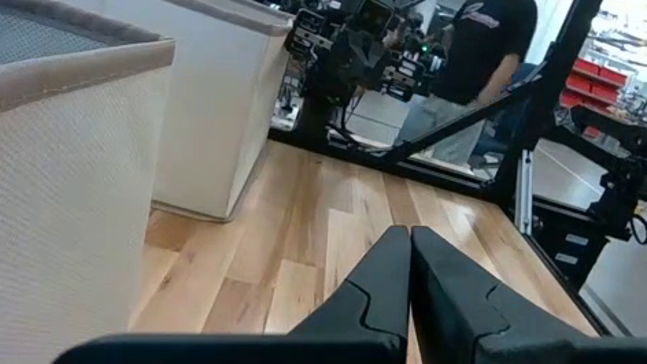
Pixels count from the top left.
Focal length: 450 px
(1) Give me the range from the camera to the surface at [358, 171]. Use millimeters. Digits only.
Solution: 739
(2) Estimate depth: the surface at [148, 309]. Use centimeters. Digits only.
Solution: 33.9
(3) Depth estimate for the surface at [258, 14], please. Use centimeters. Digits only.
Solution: 67.5
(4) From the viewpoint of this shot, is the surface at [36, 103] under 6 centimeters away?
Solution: no
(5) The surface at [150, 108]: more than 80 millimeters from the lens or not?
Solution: yes
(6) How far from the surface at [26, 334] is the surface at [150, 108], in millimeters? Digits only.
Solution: 89
